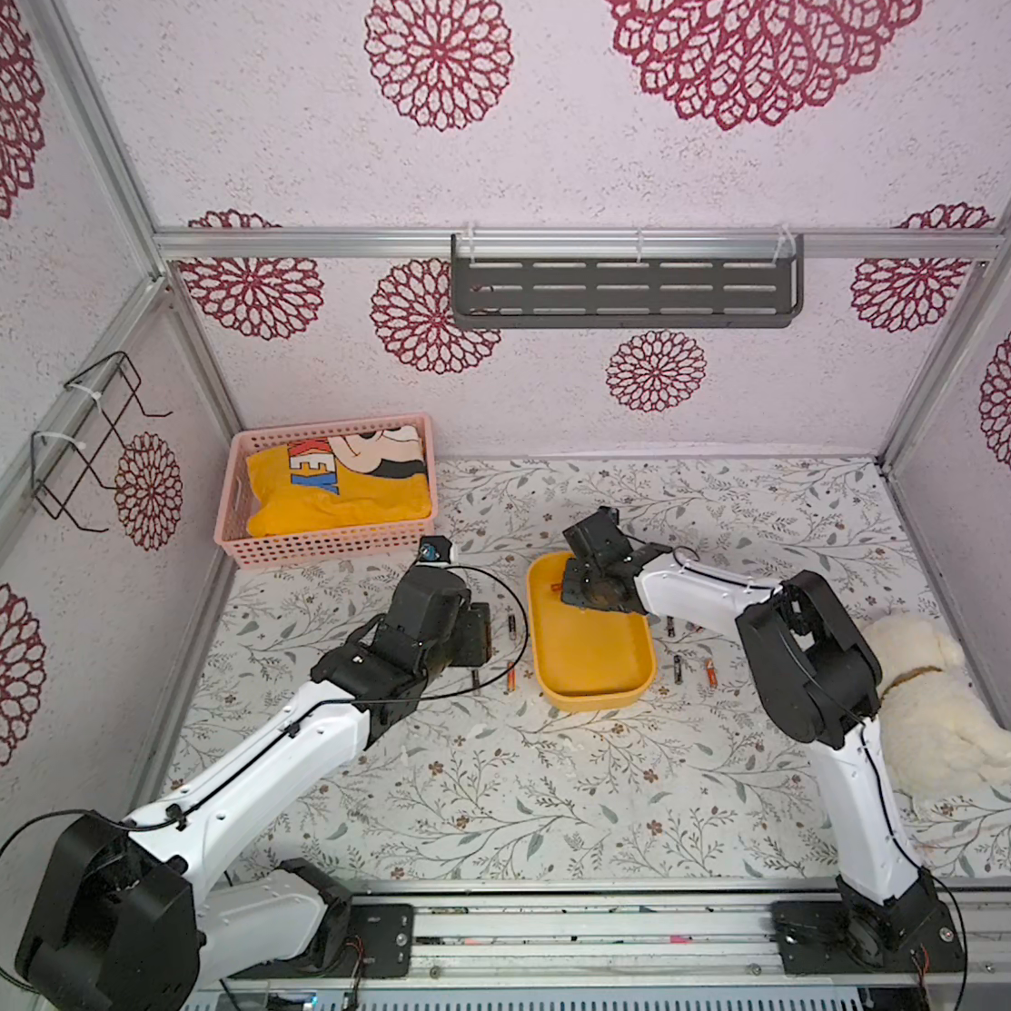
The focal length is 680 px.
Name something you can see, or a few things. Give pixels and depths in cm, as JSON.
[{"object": "yellow printed cloth", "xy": [376, 471], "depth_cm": 113.2}]
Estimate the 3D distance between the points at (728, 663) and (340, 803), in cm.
56.2
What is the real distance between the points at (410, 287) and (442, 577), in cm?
55.9
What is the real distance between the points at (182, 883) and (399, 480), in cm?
76.9
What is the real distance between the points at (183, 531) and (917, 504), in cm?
126.1
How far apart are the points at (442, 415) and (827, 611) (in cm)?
79.4
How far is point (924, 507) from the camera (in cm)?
119.8
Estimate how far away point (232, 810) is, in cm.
45.8
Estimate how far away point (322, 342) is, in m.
1.093
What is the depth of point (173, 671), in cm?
102.4
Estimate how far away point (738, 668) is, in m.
0.978
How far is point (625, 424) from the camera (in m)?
1.239
